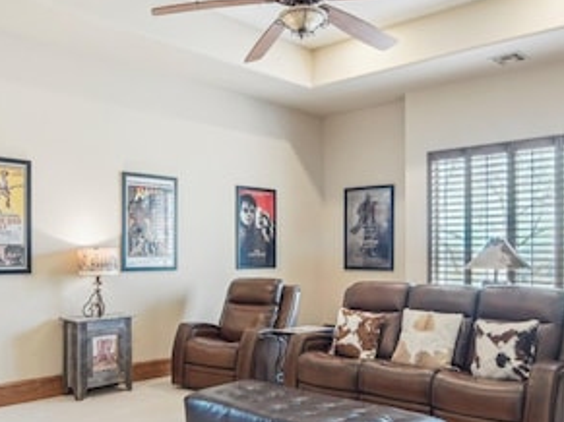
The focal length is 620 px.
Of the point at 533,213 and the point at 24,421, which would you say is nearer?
the point at 24,421

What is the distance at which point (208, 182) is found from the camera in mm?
6908

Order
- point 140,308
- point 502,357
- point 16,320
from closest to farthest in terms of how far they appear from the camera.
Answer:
1. point 502,357
2. point 16,320
3. point 140,308

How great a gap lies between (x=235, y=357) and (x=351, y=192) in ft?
10.7

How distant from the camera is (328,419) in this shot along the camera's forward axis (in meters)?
3.26

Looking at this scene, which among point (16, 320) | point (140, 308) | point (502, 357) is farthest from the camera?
point (140, 308)

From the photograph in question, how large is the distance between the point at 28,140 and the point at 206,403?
3038 millimetres

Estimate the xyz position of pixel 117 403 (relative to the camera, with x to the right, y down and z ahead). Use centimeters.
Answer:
(-142, 167, 518)

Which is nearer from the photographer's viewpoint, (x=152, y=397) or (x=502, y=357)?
(x=502, y=357)

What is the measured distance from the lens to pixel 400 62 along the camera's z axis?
20.4ft

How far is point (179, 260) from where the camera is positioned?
21.6 feet

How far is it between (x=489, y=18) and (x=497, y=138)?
52.8 inches

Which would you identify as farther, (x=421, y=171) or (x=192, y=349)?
(x=421, y=171)

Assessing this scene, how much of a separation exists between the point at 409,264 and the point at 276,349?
225 centimetres

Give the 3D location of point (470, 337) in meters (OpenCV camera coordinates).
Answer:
(1.36, 0.93, 4.47)

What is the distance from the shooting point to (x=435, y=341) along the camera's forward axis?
447cm

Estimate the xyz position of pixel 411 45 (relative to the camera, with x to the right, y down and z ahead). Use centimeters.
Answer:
(124, -157, 613)

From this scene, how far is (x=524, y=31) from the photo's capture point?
5.41m

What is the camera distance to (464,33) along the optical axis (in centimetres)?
577

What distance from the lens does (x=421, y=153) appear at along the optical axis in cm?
707

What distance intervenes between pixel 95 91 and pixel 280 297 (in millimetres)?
2635

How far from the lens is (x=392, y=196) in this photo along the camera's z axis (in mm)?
7577

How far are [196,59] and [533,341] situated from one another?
3.86m
